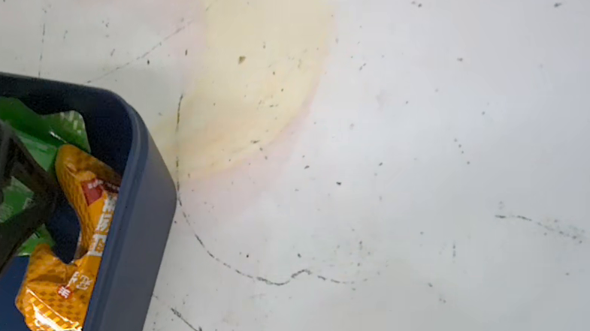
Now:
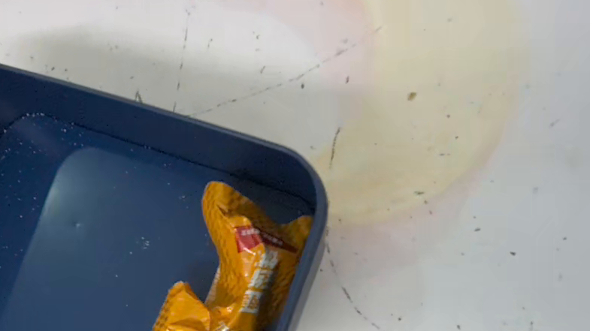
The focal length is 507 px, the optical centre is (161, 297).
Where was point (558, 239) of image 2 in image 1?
[375, 165]
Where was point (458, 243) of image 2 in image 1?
[292, 181]
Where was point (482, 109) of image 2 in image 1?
[301, 64]
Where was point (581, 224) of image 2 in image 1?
[393, 149]
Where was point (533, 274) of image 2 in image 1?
[358, 199]
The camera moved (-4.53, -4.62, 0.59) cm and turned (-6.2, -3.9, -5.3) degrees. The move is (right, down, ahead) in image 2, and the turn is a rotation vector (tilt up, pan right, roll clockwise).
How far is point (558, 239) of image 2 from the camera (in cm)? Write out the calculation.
In image 1: (375, 165)
Lens distortion: small, but non-square pixels can throw off triangulation
Depth: about 20.4 cm
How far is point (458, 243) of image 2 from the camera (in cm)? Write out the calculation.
In image 1: (292, 181)
Lens distortion: small, but non-square pixels can throw off triangulation
Depth: about 21.4 cm
